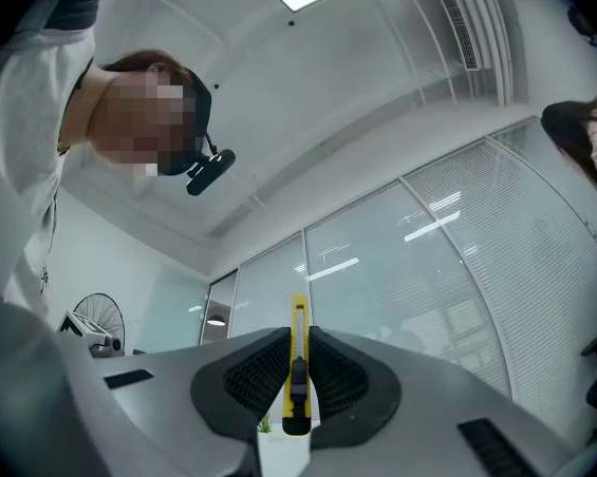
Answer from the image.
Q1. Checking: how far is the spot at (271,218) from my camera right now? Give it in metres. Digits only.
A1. 2.25

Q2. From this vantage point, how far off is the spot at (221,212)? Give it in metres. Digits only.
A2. 2.64

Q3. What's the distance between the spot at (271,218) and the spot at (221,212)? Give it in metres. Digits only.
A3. 1.05

